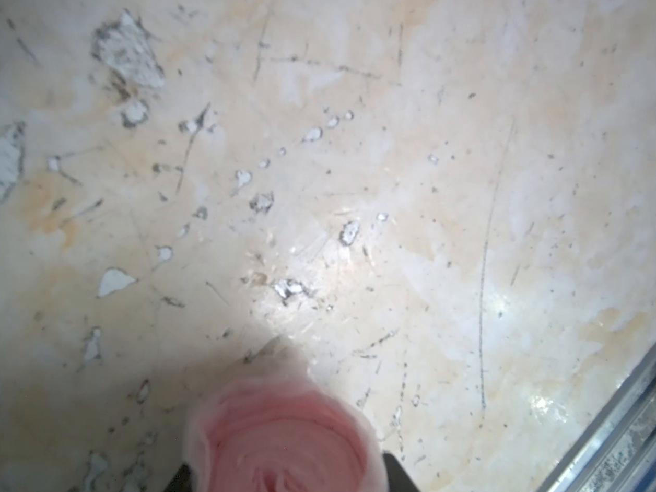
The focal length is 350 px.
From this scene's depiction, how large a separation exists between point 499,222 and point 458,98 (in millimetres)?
44

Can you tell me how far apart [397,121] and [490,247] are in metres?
0.058

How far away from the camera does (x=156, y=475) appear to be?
0.088 meters

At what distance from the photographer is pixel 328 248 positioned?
0.105 metres

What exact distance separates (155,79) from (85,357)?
0.208ft

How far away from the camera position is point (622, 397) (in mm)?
192

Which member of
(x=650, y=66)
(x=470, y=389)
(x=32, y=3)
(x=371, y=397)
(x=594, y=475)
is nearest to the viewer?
(x=32, y=3)

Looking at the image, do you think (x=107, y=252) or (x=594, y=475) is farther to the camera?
(x=594, y=475)

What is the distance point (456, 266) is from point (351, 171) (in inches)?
2.06

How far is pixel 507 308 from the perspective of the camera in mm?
143

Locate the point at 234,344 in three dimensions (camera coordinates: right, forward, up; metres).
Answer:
(-0.027, 0.094, -0.026)

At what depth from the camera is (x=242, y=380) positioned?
94mm

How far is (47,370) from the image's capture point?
7.4 cm

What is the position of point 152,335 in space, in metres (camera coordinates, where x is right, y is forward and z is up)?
(-0.045, 0.084, -0.021)

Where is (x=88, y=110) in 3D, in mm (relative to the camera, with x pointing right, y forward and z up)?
(-53, 74, 28)

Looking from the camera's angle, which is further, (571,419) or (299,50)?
(571,419)

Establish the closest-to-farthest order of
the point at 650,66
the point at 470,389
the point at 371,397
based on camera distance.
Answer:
the point at 371,397
the point at 470,389
the point at 650,66

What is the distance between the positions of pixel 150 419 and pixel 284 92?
8.8 centimetres

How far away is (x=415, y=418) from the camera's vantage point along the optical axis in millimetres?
129

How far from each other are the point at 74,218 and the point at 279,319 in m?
0.056

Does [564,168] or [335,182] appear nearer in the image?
[335,182]

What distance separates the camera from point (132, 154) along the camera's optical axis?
0.079 metres

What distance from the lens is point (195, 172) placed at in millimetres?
86
